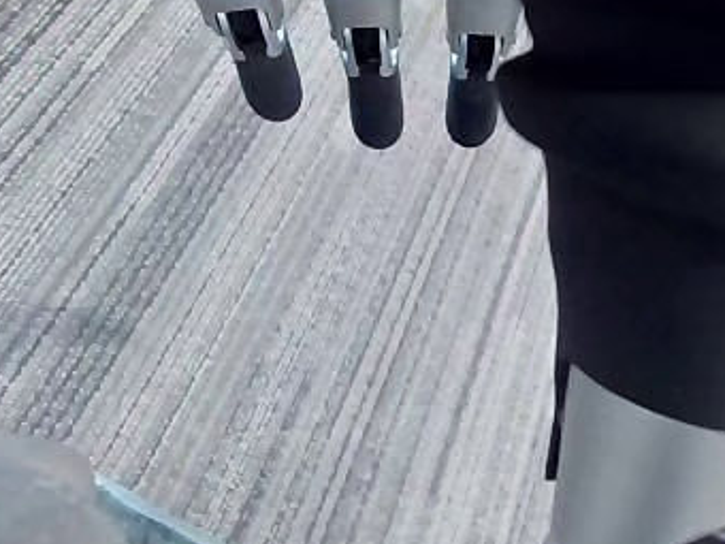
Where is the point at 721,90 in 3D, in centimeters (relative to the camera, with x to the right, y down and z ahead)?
(3.1, -1.6, 5.2)

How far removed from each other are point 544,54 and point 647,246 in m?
0.022

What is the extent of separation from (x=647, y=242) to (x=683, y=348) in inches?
0.50

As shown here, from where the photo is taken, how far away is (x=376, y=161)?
48.4 cm

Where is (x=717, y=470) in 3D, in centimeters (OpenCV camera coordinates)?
(4.1, 2.3, 7.0)

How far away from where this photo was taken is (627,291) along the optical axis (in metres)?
0.065

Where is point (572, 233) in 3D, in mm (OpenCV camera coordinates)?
(24, -4, 71)

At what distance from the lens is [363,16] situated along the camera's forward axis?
0.139 metres

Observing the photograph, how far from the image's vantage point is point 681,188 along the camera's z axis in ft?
0.180

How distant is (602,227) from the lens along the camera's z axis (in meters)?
0.065

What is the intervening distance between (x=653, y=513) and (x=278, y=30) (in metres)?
0.124

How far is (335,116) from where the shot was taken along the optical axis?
1.577ft

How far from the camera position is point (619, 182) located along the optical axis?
0.059m

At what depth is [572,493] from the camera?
0.086 metres

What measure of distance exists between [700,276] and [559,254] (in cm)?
1.9

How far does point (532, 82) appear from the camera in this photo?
6.5cm
